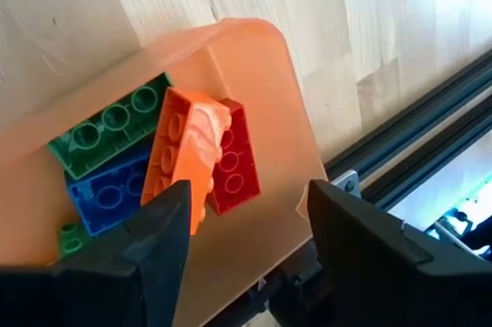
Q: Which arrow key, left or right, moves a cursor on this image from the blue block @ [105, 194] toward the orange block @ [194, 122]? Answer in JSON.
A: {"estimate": "right"}
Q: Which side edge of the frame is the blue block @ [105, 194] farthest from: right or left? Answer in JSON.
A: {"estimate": "right"}
